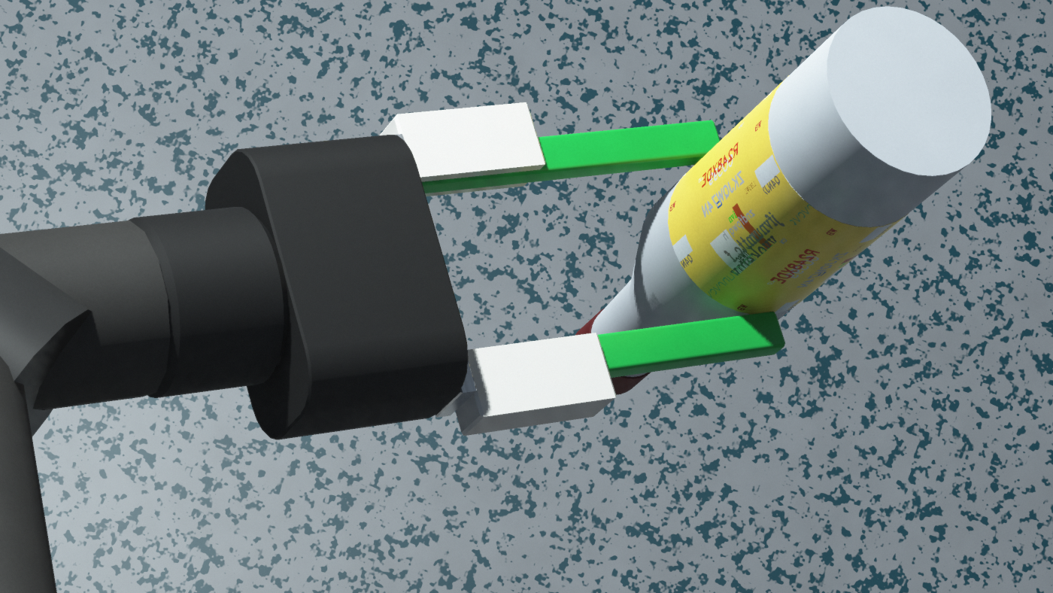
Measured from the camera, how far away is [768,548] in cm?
239.7

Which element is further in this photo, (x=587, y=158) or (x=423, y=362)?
(x=587, y=158)

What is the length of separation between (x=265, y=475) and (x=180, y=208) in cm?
22.3

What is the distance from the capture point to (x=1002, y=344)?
2.461 m

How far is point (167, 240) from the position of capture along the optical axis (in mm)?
973

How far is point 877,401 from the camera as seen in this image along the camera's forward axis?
7.999ft

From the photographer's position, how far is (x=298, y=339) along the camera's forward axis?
982 millimetres

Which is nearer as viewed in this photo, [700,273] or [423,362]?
[423,362]

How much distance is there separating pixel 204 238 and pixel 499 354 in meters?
0.110

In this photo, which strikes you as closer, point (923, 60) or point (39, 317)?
point (39, 317)

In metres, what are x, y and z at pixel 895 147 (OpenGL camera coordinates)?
(0.116, 0.047, -0.988)

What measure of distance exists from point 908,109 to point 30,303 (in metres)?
0.283

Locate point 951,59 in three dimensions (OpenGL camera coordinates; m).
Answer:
(0.137, 0.076, -1.011)

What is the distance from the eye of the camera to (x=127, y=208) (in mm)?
2430

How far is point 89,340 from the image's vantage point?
0.953 metres

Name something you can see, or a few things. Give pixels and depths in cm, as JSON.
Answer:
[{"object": "bottle", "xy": [808, 177], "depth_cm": 100.8}]

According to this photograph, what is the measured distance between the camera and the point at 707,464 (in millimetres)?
2412

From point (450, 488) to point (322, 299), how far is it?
1.409 m
